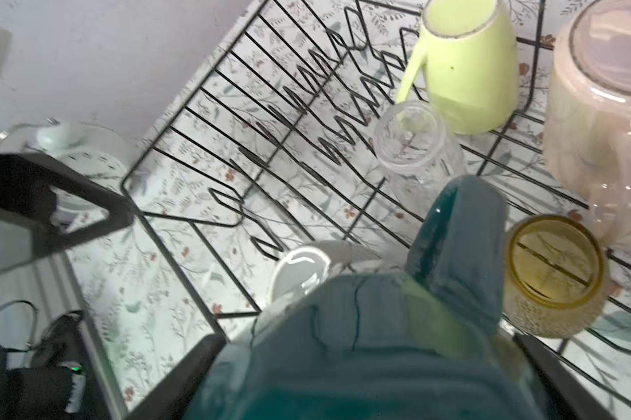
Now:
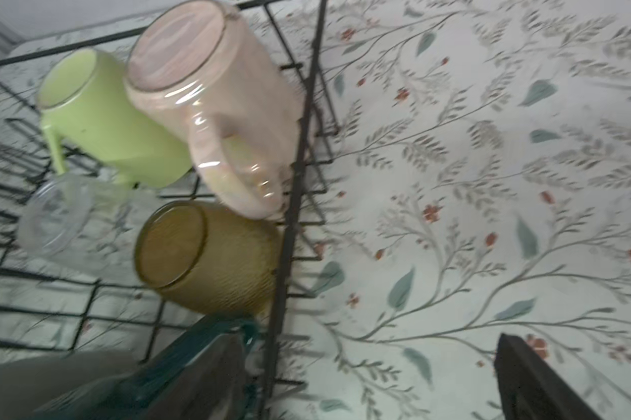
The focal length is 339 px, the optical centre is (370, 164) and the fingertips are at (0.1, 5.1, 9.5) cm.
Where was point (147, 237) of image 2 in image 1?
[521, 235]
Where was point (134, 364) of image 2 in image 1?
[387, 268]
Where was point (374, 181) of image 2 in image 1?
out of view
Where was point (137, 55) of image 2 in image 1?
[588, 31]
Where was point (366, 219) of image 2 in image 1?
out of view
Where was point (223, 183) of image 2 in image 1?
[625, 212]
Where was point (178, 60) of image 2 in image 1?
out of view
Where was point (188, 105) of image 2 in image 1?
out of view
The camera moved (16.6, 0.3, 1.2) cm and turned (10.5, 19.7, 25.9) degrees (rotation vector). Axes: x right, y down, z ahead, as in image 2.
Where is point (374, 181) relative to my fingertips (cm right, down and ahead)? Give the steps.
Same point in image 1: out of view, so can't triangulate
Depth ≈ 29.6 cm
Right of the camera = (x − centre x) × depth ÷ focal length = (374 − 370) × 29.6 ÷ 339 = 0.3 cm
Down from the camera = (y − centre y) × depth ÷ focal length = (181 − 164) × 29.6 ÷ 339 = 1.5 cm
Offset = (right, down, depth) − fingertips = (0.3, 1.5, 29.6) − (0.1, 5.1, 9.5) = (0.2, -3.6, 20.1) cm
Would the fingertips close on that exact spot? no
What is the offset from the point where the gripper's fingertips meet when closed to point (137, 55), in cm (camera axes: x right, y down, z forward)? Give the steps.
Same point in image 1: (588, 31)
Lens distortion: small
Without the rotation = (588, 31) rotated by (-10.5, -19.7, -25.9) degrees = (393, 64)
Shift in x = 393 − 137 = 256 px
Pixels from centre = 393 − 370 = 23 px
Depth = (focal length × move right − pixels from centre × move ahead) ÷ shift = (339 × 16.6 − 23 × 1.2) ÷ 256 = (5627.4 − 27.6) ÷ 256 = 5599.8 ÷ 256 = 21.9 cm
Right of the camera ≈ -15.1 cm
Down from the camera ≈ -6.6 cm
Offset = (right, down, depth) − fingertips = (-15.1, -6.6, 21.9) − (0.1, 5.1, 9.5) = (-15.2, -11.7, 12.4) cm
Would the fingertips close on that exact spot? no
